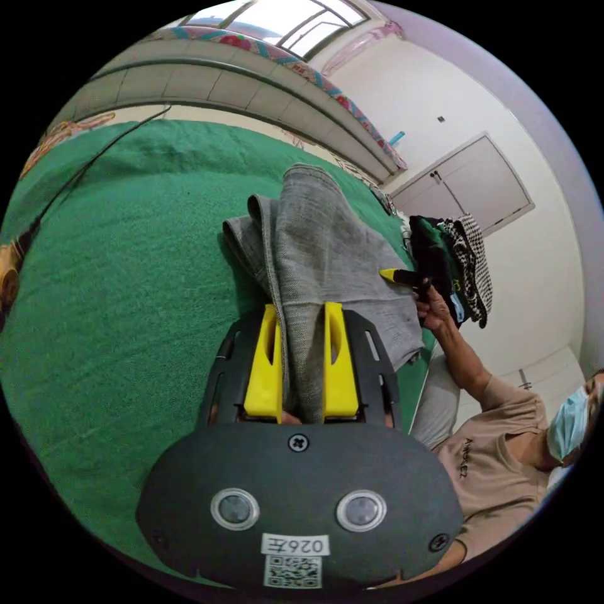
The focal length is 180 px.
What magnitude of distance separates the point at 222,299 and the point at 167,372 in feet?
0.317

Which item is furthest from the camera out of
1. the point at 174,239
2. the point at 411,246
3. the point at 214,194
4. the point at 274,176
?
the point at 411,246

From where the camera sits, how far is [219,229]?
0.214 meters

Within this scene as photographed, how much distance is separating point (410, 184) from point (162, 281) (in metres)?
3.507

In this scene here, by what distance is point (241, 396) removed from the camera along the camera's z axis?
0.066m

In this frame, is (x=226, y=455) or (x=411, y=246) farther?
(x=411, y=246)

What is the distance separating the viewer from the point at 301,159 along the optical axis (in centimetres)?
44.8

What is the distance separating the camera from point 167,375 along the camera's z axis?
126 millimetres

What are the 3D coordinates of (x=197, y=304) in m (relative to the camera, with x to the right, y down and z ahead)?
(-0.111, -0.003, 0.167)

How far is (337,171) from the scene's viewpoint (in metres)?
0.627

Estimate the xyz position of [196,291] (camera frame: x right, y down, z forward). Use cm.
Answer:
(-11.6, -1.7, 17.0)

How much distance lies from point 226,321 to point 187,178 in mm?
259

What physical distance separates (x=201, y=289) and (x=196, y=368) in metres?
0.084

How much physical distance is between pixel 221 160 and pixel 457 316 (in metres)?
1.091

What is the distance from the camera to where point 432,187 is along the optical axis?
202.8 cm

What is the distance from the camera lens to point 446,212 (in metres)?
2.050

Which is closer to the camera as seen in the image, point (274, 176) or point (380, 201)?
point (274, 176)

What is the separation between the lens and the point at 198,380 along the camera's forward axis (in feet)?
0.466

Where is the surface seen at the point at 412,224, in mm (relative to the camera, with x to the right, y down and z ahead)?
(631, -479, 853)

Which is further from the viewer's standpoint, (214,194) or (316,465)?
(214,194)

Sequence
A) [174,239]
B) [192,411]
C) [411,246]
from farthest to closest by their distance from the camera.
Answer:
1. [411,246]
2. [174,239]
3. [192,411]

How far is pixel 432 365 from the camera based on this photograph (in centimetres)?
50.8
